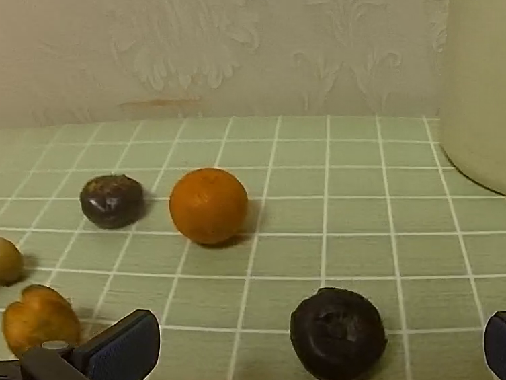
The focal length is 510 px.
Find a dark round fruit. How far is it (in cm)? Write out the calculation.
Location: (336, 329)
Edge pixels: (312, 296), (364, 375)
Size in pixels = √((364 − 312)² + (375 − 296)²) = 95 px
True size ≈ 3.9 cm
Distance = focal length × true size / size in pixels = 510 × 3.9 / 95 = 20.9 cm
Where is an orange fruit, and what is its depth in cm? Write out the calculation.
Location: (209, 201)
Edge pixels: (169, 206), (247, 206)
Size in pixels = 247 − 169 = 78 px
True size ≈ 4.3 cm
Distance = focal length × true size / size in pixels = 510 × 4.3 / 78 = 28.1 cm
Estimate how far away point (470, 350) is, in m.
0.215
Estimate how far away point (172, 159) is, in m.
0.353
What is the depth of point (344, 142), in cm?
36.5
